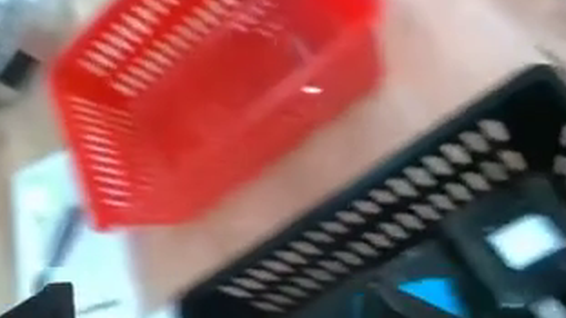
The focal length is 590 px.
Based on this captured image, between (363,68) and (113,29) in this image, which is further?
(113,29)

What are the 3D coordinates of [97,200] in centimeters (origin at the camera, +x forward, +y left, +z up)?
(26.8, 8.7, -1.9)

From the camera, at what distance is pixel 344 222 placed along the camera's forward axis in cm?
22.4

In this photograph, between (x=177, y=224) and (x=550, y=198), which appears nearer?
(x=550, y=198)

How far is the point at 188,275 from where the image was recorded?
0.29 metres

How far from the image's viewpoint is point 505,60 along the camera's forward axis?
26.1 cm

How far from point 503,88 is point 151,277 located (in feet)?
0.63

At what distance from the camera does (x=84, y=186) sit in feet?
0.89

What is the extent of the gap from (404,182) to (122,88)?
0.612 feet

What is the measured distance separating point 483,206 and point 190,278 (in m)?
0.14

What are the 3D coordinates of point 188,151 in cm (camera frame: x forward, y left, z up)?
(31.7, 5.2, 0.4)

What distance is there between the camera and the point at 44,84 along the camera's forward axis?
1.312 ft

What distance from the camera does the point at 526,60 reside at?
0.842ft

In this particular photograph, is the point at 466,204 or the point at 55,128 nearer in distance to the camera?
the point at 466,204

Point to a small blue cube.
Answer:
[434,298]

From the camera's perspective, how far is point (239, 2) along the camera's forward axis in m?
0.33

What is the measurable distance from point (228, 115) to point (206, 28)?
0.06 metres

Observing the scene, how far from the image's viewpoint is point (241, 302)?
0.24 meters
